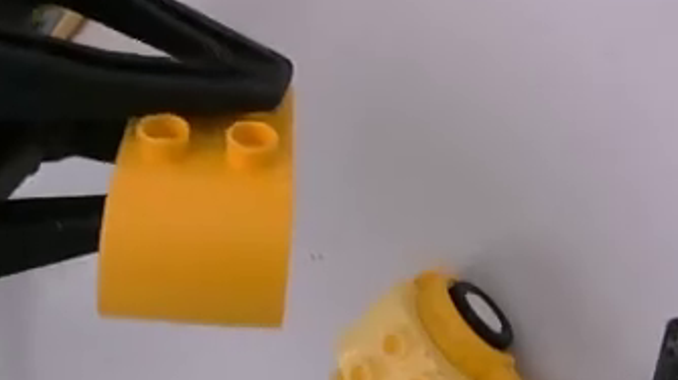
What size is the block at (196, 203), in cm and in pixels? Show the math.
Real span ≈ 3.7 cm
Edges: (190, 322), (201, 117)
Span in pixels = sqrt((201 - 190)^2 + (322 - 117)^2) = 205 px
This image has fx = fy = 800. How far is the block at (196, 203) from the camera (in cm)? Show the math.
Distance from the camera = focal length * real span / span in pixels = 800 * 3.7 / 205 = 14.4 cm
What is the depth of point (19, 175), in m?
0.179
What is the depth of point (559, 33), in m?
0.293
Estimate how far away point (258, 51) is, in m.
0.160
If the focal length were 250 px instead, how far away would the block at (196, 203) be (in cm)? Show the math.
Distance from the camera = focal length * real span / span in pixels = 250 * 3.7 / 205 = 4.5 cm
